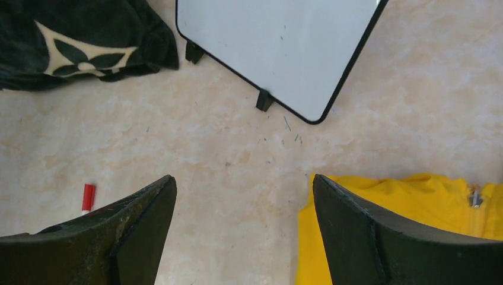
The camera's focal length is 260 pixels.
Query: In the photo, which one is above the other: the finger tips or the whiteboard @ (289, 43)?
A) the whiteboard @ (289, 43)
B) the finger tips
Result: A
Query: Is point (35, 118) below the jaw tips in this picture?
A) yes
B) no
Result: B
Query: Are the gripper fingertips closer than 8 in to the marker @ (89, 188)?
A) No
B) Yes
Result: A
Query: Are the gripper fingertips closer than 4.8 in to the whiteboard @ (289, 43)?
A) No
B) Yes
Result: A
